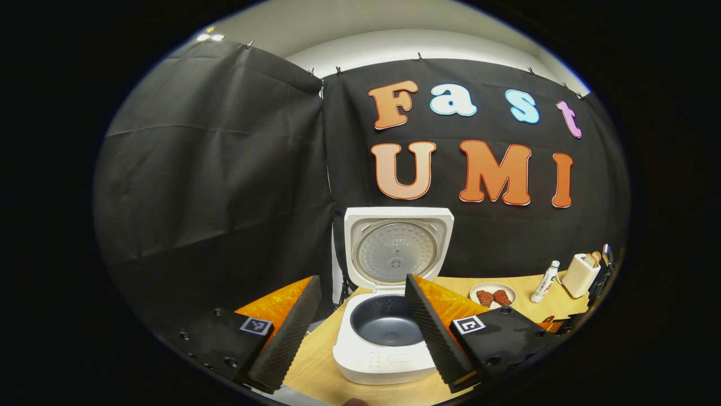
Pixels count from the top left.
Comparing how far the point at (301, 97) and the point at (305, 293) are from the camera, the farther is the point at (301, 97).
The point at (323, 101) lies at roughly 1013 mm from the camera.
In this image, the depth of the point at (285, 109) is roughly 729 mm.
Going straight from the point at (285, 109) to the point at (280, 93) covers 114 mm.
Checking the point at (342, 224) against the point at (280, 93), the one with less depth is the point at (280, 93).
